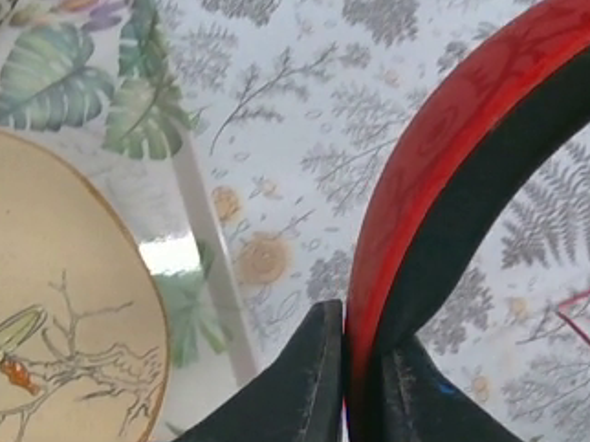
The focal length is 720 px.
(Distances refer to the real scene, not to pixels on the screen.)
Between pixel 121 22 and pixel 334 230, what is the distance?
0.169 meters

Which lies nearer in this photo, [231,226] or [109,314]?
[109,314]

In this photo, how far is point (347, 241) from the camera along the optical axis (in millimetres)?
443

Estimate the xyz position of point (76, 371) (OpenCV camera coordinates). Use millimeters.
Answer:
(-106, 73, 360)

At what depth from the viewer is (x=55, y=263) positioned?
1.195ft

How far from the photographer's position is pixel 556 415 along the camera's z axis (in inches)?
18.67

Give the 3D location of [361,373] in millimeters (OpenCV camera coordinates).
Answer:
(11, 26, 120)

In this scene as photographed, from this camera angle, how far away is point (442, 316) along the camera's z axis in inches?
17.97

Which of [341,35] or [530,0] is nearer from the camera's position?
[341,35]

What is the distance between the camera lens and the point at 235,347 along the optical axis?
400mm

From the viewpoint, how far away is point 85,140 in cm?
39.2

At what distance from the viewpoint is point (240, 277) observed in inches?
16.40

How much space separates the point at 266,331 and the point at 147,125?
133 millimetres

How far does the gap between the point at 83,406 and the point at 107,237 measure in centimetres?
8.2

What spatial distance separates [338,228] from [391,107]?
0.301 feet

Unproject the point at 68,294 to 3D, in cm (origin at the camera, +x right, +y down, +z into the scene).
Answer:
(-11.0, 3.6, 36.5)

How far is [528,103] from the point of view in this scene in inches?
4.16

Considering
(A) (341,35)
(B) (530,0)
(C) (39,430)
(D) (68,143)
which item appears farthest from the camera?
(B) (530,0)

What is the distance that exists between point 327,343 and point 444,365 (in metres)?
0.349

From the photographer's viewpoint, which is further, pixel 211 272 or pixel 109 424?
pixel 211 272

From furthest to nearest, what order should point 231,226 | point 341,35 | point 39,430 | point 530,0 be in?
point 530,0 > point 341,35 > point 231,226 > point 39,430

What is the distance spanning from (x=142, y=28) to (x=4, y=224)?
13.1cm

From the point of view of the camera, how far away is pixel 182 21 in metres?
0.431
